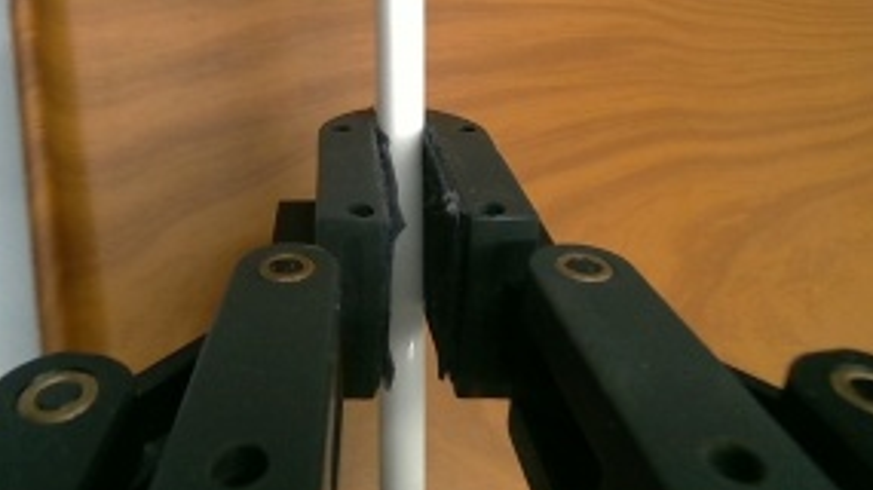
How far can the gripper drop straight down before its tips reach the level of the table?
21 millimetres
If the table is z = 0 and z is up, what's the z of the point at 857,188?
0 millimetres
